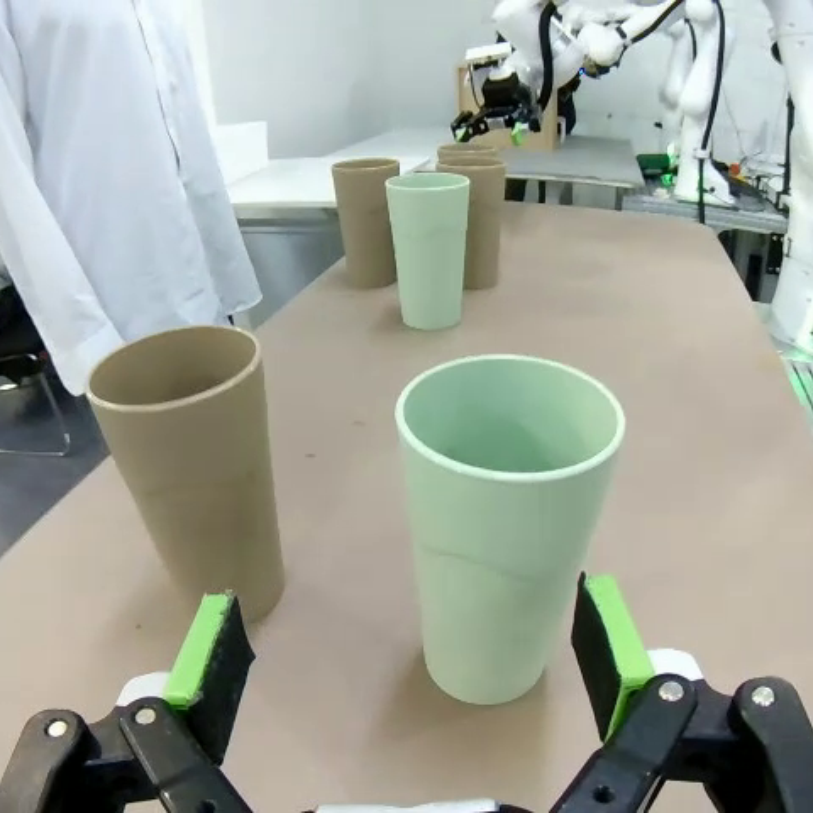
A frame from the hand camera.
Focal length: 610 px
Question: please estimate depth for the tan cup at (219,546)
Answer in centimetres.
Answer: 30.8 centimetres

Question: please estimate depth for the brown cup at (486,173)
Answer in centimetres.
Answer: 66.9 centimetres

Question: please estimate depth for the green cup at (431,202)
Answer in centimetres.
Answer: 57.6 centimetres

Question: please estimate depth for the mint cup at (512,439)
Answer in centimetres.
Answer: 28.1 centimetres

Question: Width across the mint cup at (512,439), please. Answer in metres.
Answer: 0.073 metres

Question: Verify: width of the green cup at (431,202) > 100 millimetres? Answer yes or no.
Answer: no

